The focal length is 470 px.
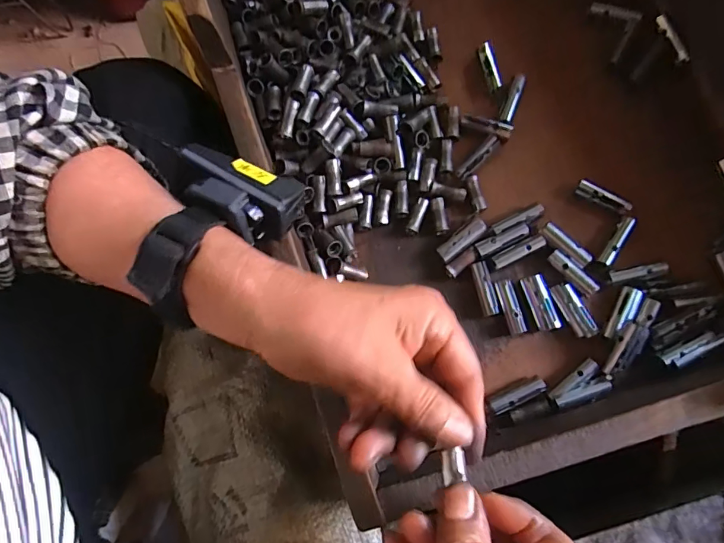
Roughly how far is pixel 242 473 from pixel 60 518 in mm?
112

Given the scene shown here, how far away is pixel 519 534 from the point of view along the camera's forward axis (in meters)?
0.21

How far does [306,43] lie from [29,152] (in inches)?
7.36

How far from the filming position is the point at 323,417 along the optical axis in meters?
0.27

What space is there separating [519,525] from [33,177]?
294mm

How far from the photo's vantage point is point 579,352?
30.5 centimetres

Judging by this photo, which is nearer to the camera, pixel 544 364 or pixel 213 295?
pixel 213 295

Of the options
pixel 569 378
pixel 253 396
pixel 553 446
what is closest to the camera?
pixel 553 446

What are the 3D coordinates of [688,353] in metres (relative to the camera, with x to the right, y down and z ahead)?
(0.198, 0.050, 0.283)

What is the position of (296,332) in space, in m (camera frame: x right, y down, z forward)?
(-0.030, 0.027, 0.210)

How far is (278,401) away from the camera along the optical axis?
0.33 m

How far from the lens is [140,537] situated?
47.5cm

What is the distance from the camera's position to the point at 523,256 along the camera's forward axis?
1.042ft

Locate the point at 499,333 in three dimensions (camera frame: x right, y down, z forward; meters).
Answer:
(0.094, 0.042, 0.319)

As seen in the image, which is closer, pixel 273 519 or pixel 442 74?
pixel 273 519

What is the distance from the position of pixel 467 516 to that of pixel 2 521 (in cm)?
23.4

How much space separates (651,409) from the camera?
0.25 metres

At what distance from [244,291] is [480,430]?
0.13m

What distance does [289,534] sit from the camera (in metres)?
0.30

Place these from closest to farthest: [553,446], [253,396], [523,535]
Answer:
[523,535]
[553,446]
[253,396]

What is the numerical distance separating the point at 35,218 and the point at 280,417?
0.632 ft

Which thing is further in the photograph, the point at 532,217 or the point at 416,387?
the point at 532,217

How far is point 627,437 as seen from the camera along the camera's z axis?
0.821ft
